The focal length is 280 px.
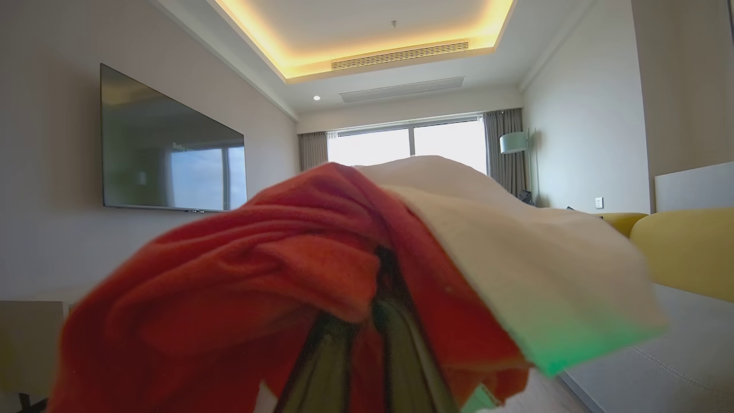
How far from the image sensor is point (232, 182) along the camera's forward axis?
7.595 feet

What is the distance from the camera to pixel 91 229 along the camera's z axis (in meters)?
1.351

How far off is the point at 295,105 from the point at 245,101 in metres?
1.065

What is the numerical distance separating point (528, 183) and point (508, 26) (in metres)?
1.751

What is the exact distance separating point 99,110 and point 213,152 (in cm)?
74.1

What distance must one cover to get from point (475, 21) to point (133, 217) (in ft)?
10.068

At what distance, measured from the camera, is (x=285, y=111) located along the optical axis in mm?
3593

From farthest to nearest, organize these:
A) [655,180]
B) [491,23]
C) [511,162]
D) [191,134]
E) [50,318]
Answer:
[511,162], [491,23], [191,134], [655,180], [50,318]

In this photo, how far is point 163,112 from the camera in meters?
1.711

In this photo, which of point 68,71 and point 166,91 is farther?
point 166,91

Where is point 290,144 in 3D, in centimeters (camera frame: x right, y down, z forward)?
(-96.7, -80.4, 363.6)

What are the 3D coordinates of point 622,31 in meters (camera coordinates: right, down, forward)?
(1.682, -1.156, 1.786)

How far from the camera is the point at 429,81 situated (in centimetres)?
335.2

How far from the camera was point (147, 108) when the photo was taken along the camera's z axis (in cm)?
161.5

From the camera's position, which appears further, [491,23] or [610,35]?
[491,23]

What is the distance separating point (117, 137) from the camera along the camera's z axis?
143.2 cm

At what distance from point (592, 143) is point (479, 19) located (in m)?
1.459

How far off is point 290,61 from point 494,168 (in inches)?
104.55

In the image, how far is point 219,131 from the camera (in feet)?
7.242

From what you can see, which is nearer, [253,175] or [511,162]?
[253,175]

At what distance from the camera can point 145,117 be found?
1.596 metres

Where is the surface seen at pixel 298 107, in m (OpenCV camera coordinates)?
(-0.910, -1.340, 3.819)

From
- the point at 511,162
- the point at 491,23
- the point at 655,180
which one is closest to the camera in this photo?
the point at 655,180
